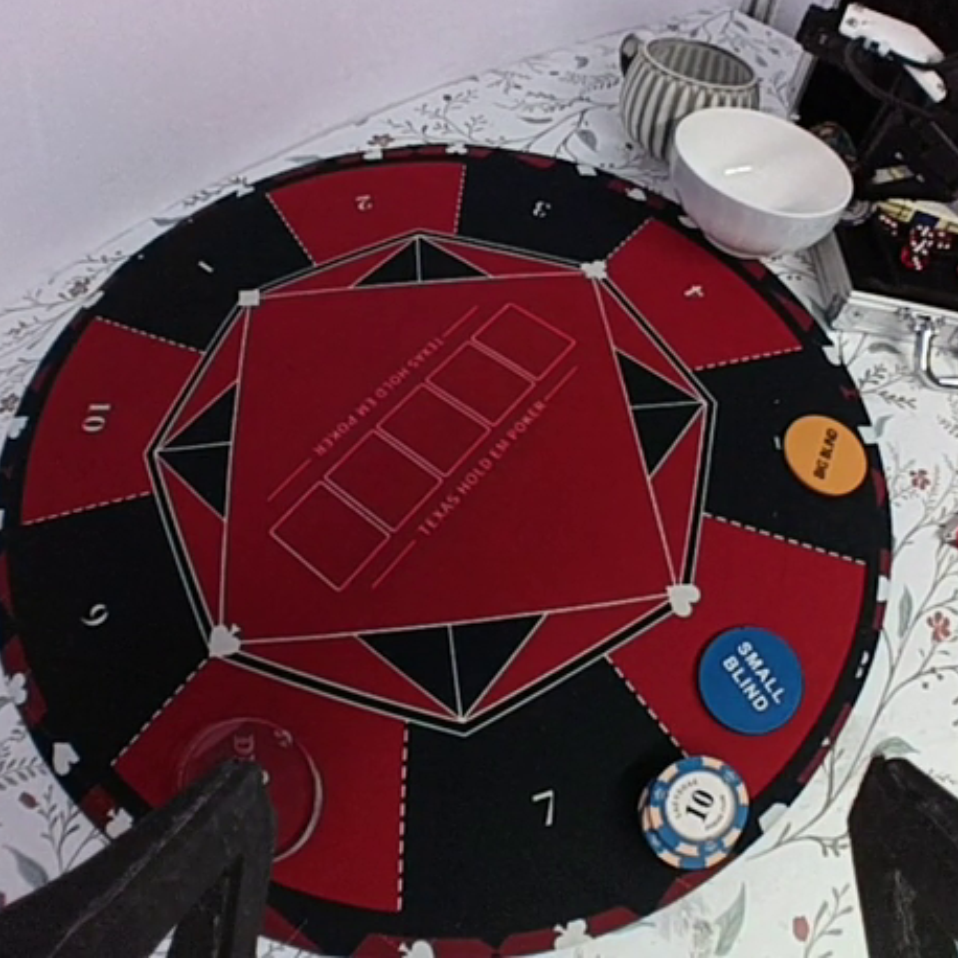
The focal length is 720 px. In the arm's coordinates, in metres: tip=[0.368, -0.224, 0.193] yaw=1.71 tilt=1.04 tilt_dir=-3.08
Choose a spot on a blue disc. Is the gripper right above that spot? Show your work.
Blue disc: pixel (749, 676)
Going straight down, the gripper lands at: (503, 845)
Gap right in the image ≈ 0.106 m
Gap up in the image ≈ 0.070 m
Image right, in the arm's axes = (cos(yaw), sin(yaw)) = (cos(1.71), sin(1.71)) = (-0.139, 0.990)
Image up, in the arm's axes = (-sin(yaw), cos(yaw)) = (-0.990, -0.139)
Move = gap right × image right + gap up × image up = 0.106 × (-0.139, 0.990) + 0.070 × (-0.990, -0.139) = (-0.084, 0.095) m
Target = tip + move = (0.368, -0.224) + (-0.084, 0.095) = (0.284, -0.129) m
Length of the move = √((-0.084)² + 0.095²) = 0.127 m
Lined up (within 0.02 m)? 0.127 ≥ 0.02, so no
